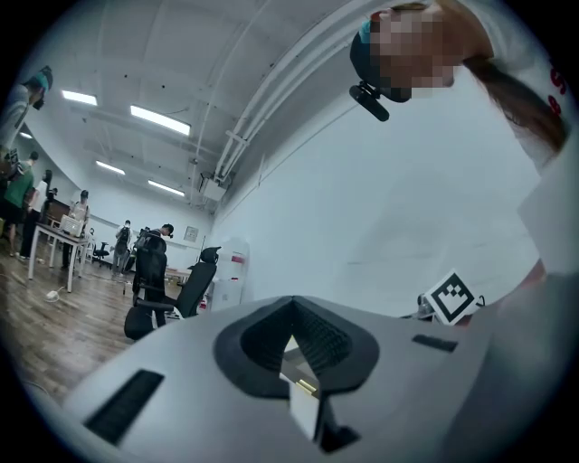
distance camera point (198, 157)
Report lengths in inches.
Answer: Looks like 99 inches.
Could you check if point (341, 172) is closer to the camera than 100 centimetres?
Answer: Yep
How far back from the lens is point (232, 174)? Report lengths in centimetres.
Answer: Depth: 322 centimetres.
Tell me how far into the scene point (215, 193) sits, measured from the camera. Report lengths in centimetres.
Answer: 313 centimetres from the camera.
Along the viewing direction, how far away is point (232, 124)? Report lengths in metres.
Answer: Depth: 2.06 metres.
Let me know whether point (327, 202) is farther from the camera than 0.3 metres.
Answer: Yep
